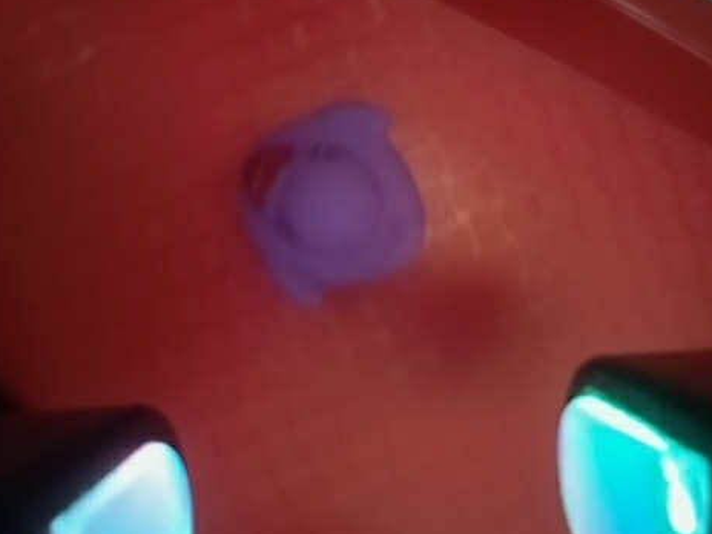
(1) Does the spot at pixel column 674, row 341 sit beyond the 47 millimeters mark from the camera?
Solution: Yes.
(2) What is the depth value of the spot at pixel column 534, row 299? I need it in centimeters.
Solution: Close to 10.8 centimeters.
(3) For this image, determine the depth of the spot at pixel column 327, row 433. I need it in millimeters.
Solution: That's 108 millimeters.
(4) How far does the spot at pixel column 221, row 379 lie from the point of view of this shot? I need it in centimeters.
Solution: Roughly 10.6 centimeters.
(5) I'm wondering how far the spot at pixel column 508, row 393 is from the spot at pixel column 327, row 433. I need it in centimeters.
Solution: About 4.0 centimeters.
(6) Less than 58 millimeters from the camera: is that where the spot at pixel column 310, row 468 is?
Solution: No.
